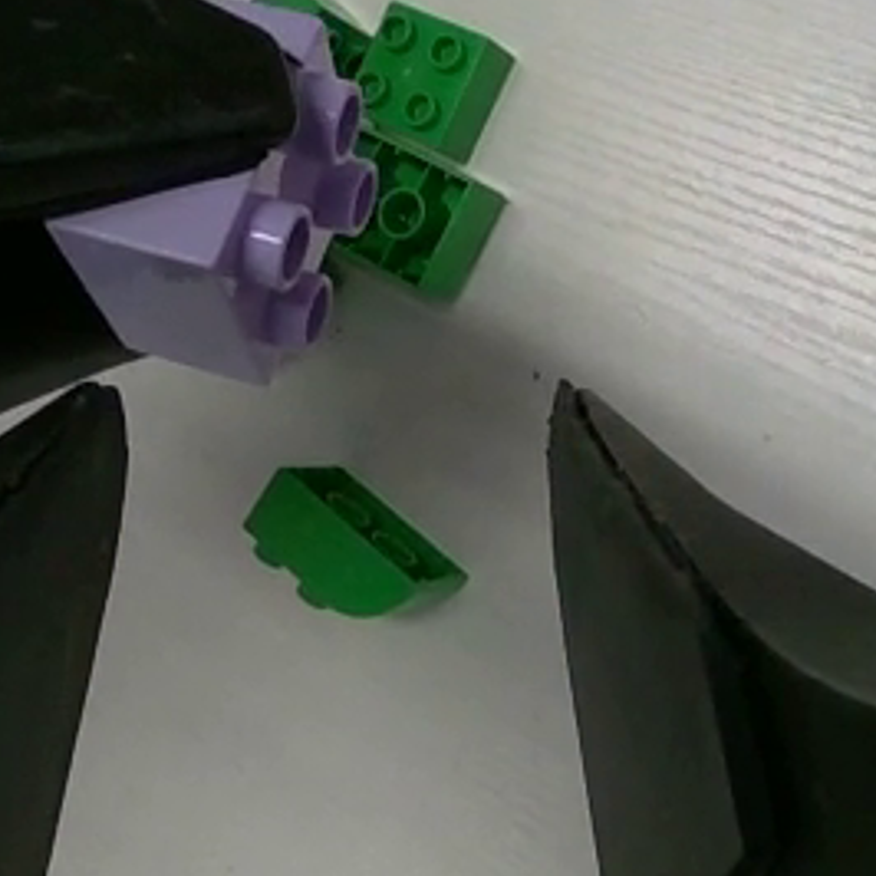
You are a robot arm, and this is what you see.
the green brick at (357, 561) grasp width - 3.2cm
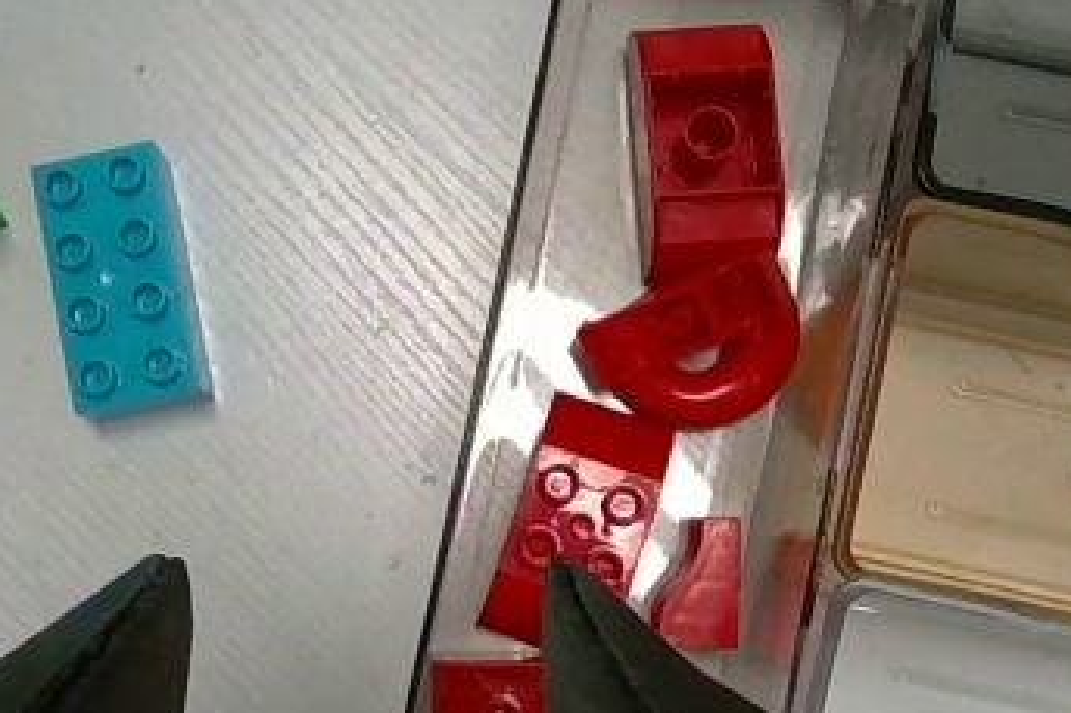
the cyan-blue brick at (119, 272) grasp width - 3.3cm
